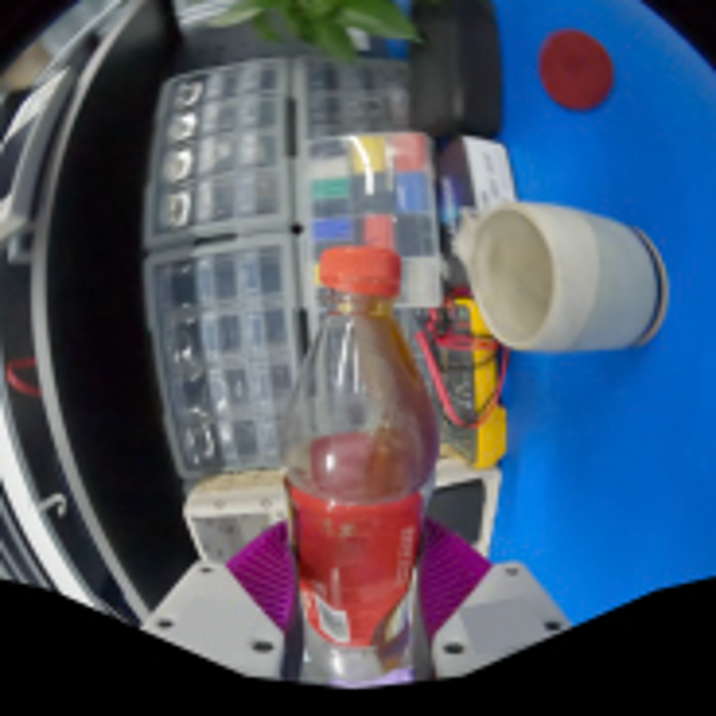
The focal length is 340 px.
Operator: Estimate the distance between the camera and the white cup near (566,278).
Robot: 117 mm
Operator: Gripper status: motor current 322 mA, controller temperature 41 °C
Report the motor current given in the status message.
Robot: 322 mA
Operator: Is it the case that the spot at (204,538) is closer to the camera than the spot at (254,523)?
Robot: yes
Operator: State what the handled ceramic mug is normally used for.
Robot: drinking hot beverages
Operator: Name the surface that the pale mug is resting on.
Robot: a bright blue surface
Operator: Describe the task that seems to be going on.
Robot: A gripper is grasping a plastic drink bottle.
